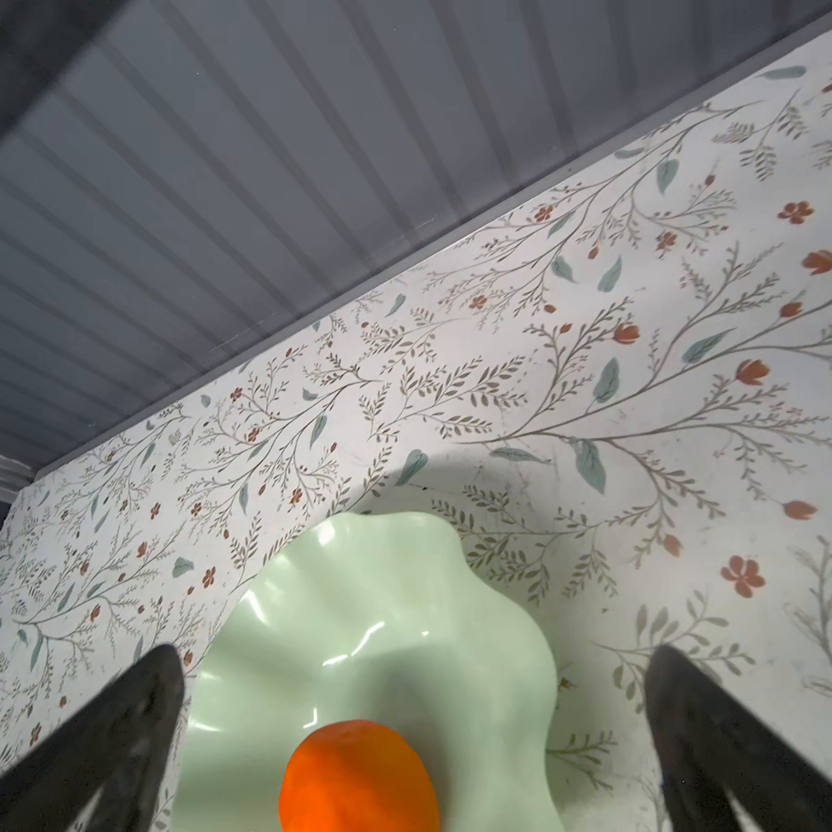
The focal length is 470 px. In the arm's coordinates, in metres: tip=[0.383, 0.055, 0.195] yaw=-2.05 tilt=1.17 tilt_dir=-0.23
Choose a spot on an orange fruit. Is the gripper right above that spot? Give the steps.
Orange fruit: at (358, 784)
Spot straight below the gripper: (604, 727)
Error right in the image ≈ -0.100 m
Error up in the image ≈ -0.019 m
Image right, in the arm's axes = (cos(yaw), sin(yaw)) = (cos(-2.05), sin(-2.05)) = (-0.461, -0.887)
Image up, in the arm's axes = (-sin(yaw), cos(yaw)) = (0.887, -0.461)
Move = error right × image right + error up × image up = -0.100 × (-0.461, -0.887) + (-0.019) × (0.887, -0.461) = (0.029, 0.097) m
New position = tip + move = (0.383, 0.055) + (0.029, 0.097) = (0.412, 0.152) m
Length of the move = √(0.029² + 0.097²) = 0.101 m
Lined up (within 0.02 m)? 0.101 ≥ 0.02, so no
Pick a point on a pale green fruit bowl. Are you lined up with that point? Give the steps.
Pale green fruit bowl: at (367, 628)
Spot straight below the gripper: (604, 727)
Error right in the image ≈ -0.133 m
Error up in the image ≈ 0.055 m
Image right, in the arm's axes = (cos(yaw), sin(yaw)) = (cos(-2.05), sin(-2.05)) = (-0.461, -0.887)
Image up, in the arm's axes = (-sin(yaw), cos(yaw)) = (0.887, -0.461)
Move = error right × image right + error up × image up = -0.133 × (-0.461, -0.887) + 0.055 × (0.887, -0.461) = (0.110, 0.093) m
New position = tip + move = (0.383, 0.055) + (0.110, 0.093) = (0.493, 0.148) m
Length of the move = √(0.110² + 0.093²) = 0.144 m
Lined up (within 0.02 m)? 0.144 ≥ 0.02, so no
